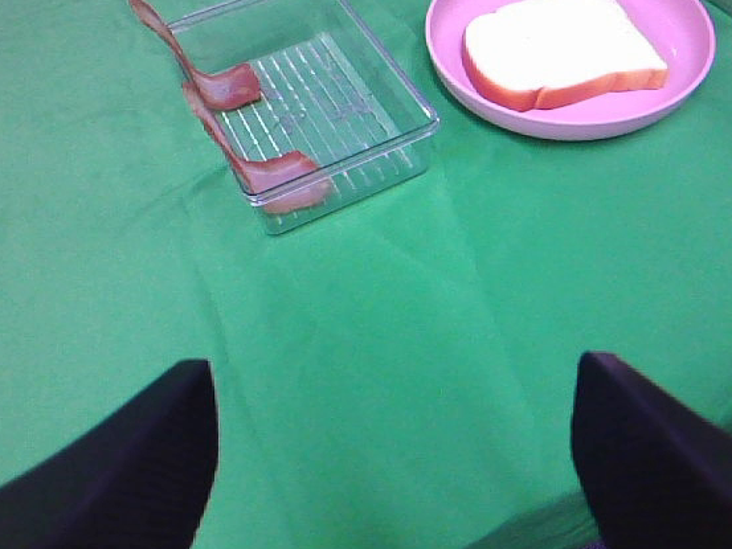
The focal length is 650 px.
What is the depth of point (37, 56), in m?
0.544
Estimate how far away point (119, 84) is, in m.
0.521
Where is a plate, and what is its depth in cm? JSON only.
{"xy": [663, 8], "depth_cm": 51.7}
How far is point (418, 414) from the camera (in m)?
0.357
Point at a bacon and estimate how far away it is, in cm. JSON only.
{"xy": [230, 87], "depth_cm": 50.4}
